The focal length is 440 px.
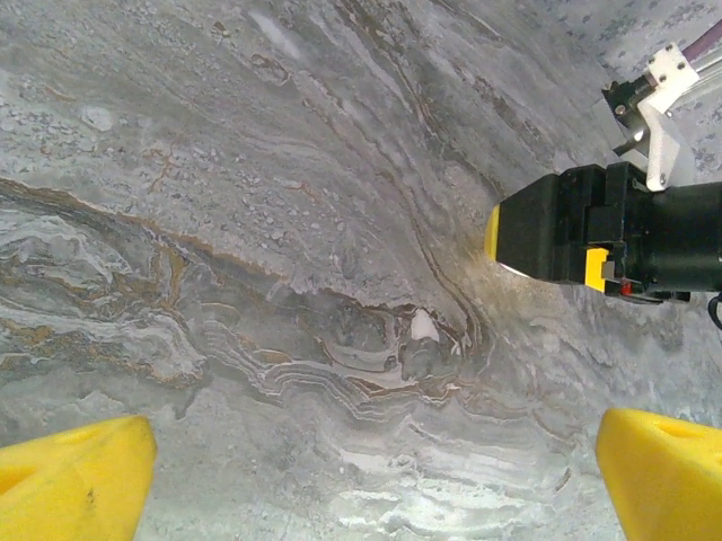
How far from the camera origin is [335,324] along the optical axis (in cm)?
21.0

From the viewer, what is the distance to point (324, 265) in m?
0.216

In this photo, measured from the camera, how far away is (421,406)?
0.228m

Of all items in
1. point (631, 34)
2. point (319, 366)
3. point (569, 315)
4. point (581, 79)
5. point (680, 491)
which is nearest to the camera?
point (680, 491)

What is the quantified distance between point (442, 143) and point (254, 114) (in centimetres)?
14.6

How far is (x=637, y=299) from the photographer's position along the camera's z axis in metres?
0.260

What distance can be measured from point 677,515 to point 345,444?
0.142 meters

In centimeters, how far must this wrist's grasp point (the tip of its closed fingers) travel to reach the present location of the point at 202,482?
9.3

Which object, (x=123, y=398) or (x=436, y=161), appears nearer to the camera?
(x=123, y=398)

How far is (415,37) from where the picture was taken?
1.092 feet

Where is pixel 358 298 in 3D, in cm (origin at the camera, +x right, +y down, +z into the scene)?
(-0.4, 1.4, 22.3)

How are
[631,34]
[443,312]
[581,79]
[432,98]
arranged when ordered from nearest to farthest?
[443,312] → [432,98] → [581,79] → [631,34]

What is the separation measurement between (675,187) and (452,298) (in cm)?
13.2

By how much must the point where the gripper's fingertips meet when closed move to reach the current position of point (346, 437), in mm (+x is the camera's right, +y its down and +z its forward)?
(-10, 39, 103)

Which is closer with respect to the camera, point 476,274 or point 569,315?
point 476,274

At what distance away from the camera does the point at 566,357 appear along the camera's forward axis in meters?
0.335

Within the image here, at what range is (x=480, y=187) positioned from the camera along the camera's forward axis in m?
0.327

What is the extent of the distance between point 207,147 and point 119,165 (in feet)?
0.126

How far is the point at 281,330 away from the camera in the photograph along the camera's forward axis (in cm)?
19.1

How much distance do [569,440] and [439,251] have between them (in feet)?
0.535

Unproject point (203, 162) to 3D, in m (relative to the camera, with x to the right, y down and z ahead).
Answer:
(-0.071, -0.047, 0.191)

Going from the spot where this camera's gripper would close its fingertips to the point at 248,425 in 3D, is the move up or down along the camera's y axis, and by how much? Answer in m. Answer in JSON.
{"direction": "down", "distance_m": 0.025}

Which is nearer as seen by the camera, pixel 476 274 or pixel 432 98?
pixel 476 274

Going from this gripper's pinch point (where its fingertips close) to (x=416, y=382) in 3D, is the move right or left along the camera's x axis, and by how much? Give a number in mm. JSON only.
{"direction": "right", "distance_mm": 25}

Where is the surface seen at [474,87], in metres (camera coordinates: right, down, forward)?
(0.090, -0.154, 0.368)

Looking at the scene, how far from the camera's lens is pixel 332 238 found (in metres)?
0.224
